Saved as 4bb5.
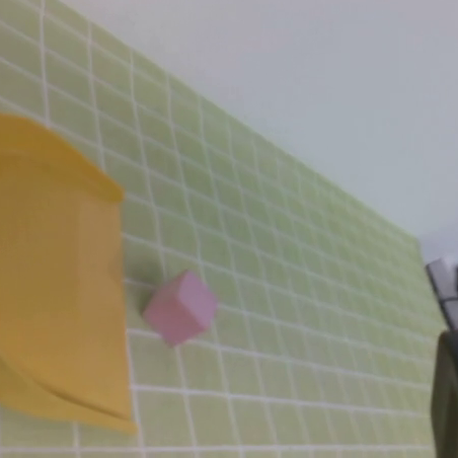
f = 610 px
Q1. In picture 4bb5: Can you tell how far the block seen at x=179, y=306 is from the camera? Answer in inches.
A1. 16.8

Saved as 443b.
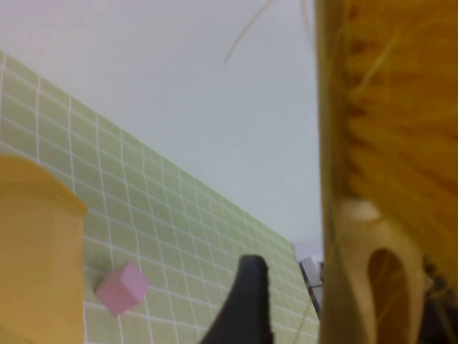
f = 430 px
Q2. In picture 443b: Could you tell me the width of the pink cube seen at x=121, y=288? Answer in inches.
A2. 1.9

